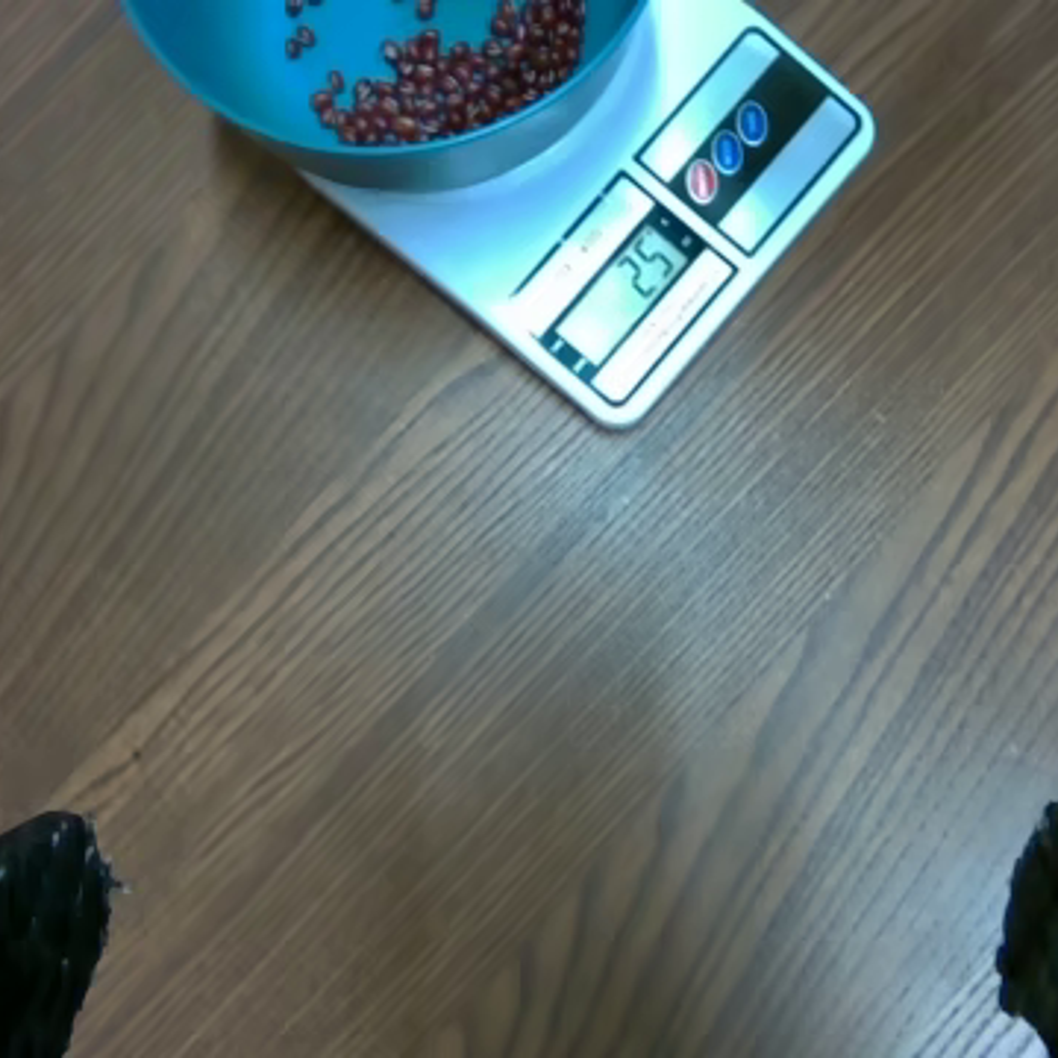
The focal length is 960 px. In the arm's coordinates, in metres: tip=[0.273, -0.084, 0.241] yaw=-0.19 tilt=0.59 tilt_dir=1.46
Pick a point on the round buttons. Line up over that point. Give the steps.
Round buttons: pixel (736, 154)
Where the gripper would land: (605, 718)
Error right in the image ≈ 0.047 m
Error up in the image ≈ 0.201 m
Image right, in the arm's axes = (cos(yaw), sin(yaw)) = (cos(-0.19), sin(-0.19)) = (0.982, -0.189)
Image up, in the arm's axes = (-sin(yaw), cos(yaw)) = (0.189, 0.982)
Move = error right * image right + error up * image up = 0.047 * (0.982, -0.189) + 0.201 * (0.189, 0.982) = (0.084, 0.188) m
Goal = tip + move = (0.273, -0.084) + (0.084, 0.188) = (0.357, 0.104) m
Distance to move = sqrt(0.084^2 + 0.188^2) = 0.206 m
Lined up already (within 0.02 m)? 0.206 >= 0.02, so no
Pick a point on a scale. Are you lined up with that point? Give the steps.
Scale: pixel (627, 251)
Where the gripper would land: (605, 718)
Error right in the image ≈ 0.008 m
Error up in the image ≈ 0.164 m
Image right, in the arm's axes = (cos(yaw), sin(yaw)) = (cos(-0.19), sin(-0.19)) = (0.982, -0.189)
Image up, in the arm's axes = (-sin(yaw), cos(yaw)) = (0.189, 0.982)
Move = error right * image right + error up * image up = 0.008 * (0.982, -0.189) + 0.164 * (0.189, 0.982) = (0.039, 0.160) m
Goal = tip + move = (0.273, -0.084) + (0.039, 0.160) = (0.312, 0.076) m
Distance to move = sqrt(0.039^2 + 0.160^2) = 0.165 m
Lined up (within 0.02 m)? 0.165 >= 0.02, so no
